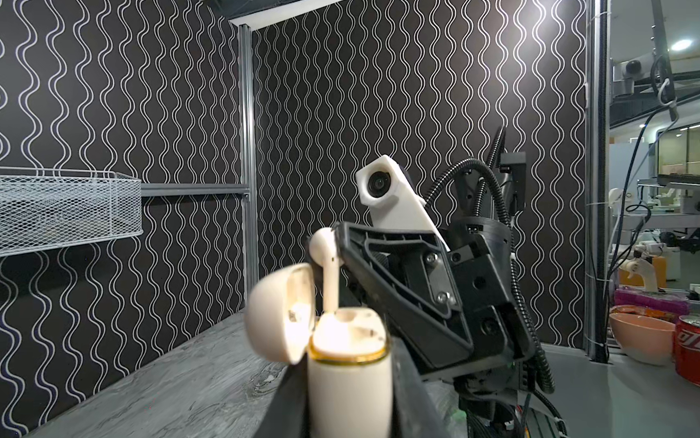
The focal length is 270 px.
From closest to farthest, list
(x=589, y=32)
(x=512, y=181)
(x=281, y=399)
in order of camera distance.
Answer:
(x=281, y=399) → (x=512, y=181) → (x=589, y=32)

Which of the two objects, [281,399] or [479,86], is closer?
[281,399]

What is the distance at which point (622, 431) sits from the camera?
47.2 centimetres

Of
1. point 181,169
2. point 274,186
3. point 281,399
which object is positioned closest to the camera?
point 281,399

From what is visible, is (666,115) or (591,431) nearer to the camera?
(591,431)

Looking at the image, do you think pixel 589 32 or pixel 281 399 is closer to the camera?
pixel 281 399

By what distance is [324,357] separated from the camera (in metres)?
0.069

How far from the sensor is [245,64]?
969 millimetres

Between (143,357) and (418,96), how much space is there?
3.157 ft

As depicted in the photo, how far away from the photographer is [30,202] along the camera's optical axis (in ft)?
1.461

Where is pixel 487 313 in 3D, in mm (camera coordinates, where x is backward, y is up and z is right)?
(-137, -43, 68)

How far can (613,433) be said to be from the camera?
46.8 cm

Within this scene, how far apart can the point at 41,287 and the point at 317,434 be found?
75.0cm

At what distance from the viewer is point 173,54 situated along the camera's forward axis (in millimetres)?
752

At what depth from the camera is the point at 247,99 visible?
98.3cm

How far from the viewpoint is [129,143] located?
2.182 feet

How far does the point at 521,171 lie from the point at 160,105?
85.5cm

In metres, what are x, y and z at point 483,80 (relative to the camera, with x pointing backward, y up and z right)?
(-0.702, 0.346, 0.355)

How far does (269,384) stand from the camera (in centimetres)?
60.6

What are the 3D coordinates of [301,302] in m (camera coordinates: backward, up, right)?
(-0.083, -0.023, -0.014)

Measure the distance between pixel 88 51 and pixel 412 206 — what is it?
797 mm

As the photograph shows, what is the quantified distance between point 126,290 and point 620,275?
152.4 centimetres

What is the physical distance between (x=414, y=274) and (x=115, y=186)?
0.625 metres
